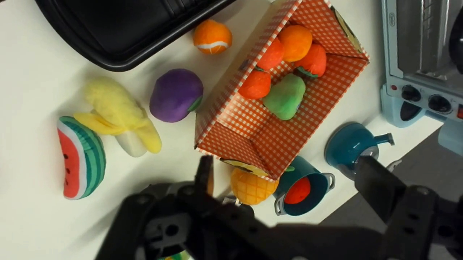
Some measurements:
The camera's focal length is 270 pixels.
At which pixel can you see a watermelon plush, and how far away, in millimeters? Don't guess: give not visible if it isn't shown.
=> (81, 159), 367 mm
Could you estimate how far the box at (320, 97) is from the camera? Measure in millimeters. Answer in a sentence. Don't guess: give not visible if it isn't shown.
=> The distance between the camera and the box at (320, 97) comes out to 466 mm.
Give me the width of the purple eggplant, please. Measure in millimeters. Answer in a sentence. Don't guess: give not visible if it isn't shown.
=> In reality, the purple eggplant is 68 mm wide.
